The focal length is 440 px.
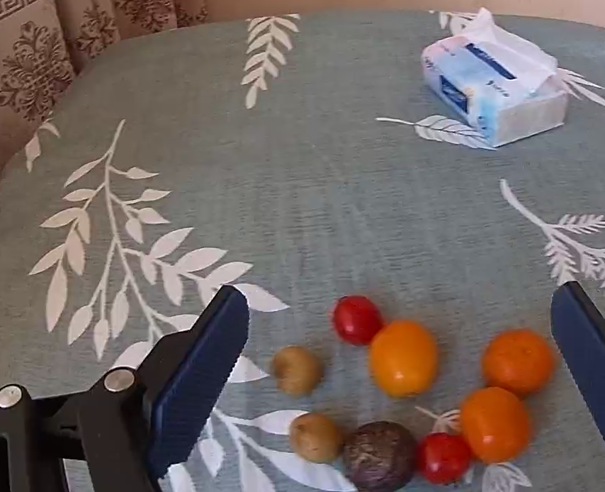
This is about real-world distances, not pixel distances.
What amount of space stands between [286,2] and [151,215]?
90.1 centimetres

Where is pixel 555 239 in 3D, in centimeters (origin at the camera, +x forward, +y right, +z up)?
(27.6, 17.9, -0.1)

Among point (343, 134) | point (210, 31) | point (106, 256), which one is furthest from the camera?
point (210, 31)

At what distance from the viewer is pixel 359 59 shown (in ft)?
1.444

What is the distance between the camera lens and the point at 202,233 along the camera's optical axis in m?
0.320

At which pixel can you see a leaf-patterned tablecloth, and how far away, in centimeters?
[332, 199], 32.8 centimeters

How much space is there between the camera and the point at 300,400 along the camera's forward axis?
23.8cm

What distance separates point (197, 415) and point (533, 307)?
23.3 centimetres

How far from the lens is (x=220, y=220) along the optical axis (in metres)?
0.326

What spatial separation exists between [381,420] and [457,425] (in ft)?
0.135

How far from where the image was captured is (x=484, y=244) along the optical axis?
286 millimetres

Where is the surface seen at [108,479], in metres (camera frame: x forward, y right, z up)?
(0.057, -0.032, -0.037)

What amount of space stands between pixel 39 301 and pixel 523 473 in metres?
0.331

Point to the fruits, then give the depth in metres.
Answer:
[404,359], 0.216 metres

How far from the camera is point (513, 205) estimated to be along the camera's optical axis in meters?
0.303

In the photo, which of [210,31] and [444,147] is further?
[210,31]

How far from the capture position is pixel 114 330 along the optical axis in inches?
10.82

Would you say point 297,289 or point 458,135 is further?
point 458,135

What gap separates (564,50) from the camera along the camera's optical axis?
42.7 cm
